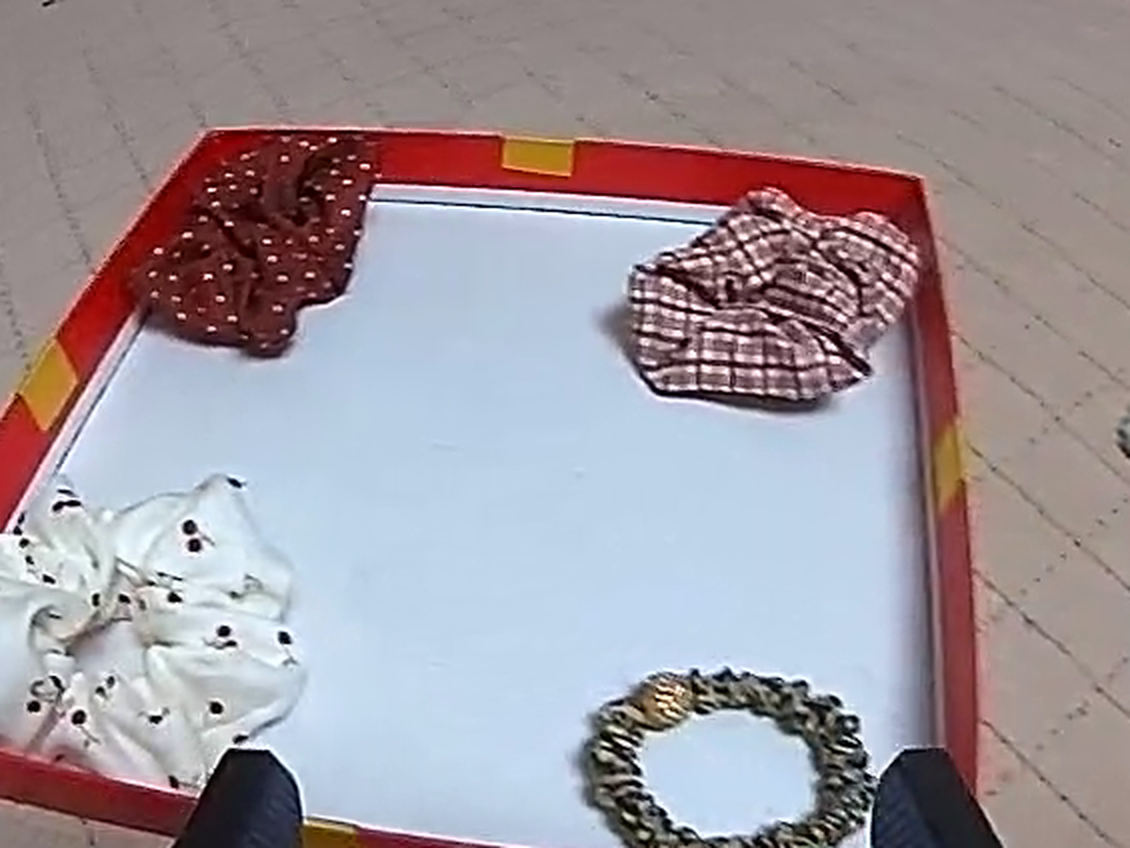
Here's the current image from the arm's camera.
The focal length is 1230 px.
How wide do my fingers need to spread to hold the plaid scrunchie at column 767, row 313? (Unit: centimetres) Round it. My estimate is 9 centimetres.
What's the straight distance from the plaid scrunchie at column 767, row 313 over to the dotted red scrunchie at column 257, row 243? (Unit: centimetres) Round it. Estimated: 16 centimetres.
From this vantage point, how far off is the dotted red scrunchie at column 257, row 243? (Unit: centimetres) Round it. Looks like 36 centimetres.
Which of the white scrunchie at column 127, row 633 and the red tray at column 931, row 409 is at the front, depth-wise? Going with the white scrunchie.
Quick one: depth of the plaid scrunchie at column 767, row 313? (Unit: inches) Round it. Somewhere near 14 inches.
